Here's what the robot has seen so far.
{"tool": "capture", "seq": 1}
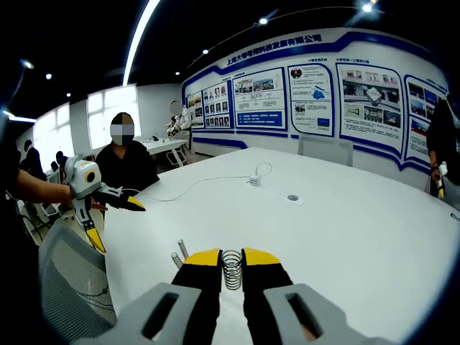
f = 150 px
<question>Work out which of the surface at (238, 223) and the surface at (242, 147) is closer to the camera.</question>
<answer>surface at (238, 223)</answer>
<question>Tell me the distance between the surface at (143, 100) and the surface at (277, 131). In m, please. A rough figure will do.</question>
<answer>4.0</answer>
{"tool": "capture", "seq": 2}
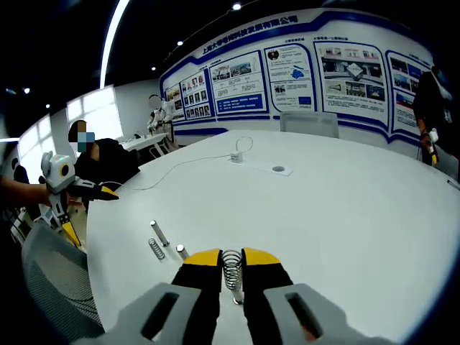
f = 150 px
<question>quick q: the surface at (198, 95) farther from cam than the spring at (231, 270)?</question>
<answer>yes</answer>
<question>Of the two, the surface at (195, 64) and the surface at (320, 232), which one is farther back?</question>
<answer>surface at (195, 64)</answer>
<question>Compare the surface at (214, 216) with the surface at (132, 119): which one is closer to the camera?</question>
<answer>surface at (214, 216)</answer>
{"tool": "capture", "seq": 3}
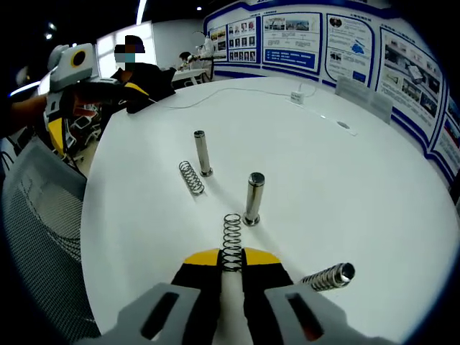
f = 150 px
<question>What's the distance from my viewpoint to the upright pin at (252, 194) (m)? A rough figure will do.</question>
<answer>0.1</answer>
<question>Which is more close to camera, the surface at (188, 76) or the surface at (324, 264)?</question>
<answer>surface at (324, 264)</answer>
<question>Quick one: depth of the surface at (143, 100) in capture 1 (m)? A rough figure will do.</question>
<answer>3.6</answer>
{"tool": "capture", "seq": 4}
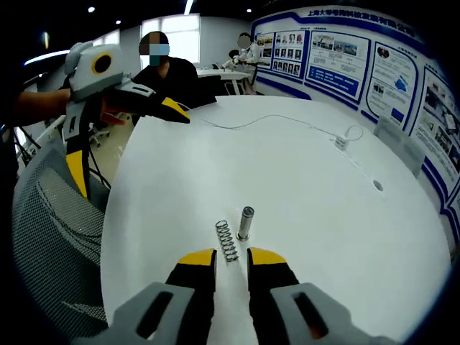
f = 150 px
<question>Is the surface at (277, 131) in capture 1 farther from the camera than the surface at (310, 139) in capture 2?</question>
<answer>yes</answer>
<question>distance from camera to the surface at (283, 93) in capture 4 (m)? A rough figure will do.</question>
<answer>2.8</answer>
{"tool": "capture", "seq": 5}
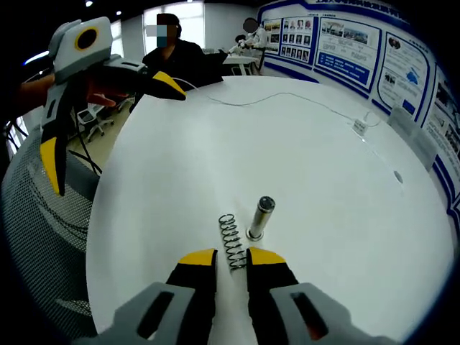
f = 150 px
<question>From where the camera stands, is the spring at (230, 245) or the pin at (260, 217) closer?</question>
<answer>pin</answer>
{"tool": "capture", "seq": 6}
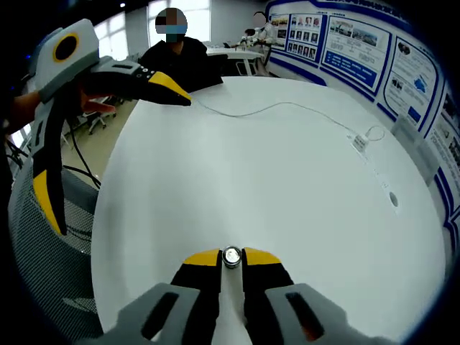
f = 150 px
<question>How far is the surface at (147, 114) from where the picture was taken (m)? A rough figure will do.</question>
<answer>0.3</answer>
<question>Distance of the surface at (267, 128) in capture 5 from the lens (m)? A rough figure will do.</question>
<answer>0.3</answer>
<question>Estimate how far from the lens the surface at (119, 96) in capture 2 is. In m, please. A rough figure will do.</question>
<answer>3.0</answer>
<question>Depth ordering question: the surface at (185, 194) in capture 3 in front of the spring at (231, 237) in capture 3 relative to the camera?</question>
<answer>no</answer>
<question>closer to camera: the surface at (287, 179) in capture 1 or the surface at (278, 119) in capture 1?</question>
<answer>surface at (287, 179) in capture 1</answer>
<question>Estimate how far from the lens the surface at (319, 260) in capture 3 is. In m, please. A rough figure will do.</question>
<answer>0.1</answer>
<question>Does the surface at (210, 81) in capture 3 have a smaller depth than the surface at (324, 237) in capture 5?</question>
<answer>no</answer>
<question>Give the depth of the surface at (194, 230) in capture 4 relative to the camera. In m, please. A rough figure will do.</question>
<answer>0.2</answer>
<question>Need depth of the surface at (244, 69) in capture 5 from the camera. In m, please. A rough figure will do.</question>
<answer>1.7</answer>
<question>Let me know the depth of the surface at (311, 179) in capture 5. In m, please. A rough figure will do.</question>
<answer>0.2</answer>
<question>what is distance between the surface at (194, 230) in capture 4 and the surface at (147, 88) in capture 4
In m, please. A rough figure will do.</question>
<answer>0.2</answer>
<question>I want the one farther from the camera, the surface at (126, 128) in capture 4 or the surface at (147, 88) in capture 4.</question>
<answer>surface at (126, 128) in capture 4</answer>
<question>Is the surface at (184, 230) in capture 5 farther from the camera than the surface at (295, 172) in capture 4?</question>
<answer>no</answer>
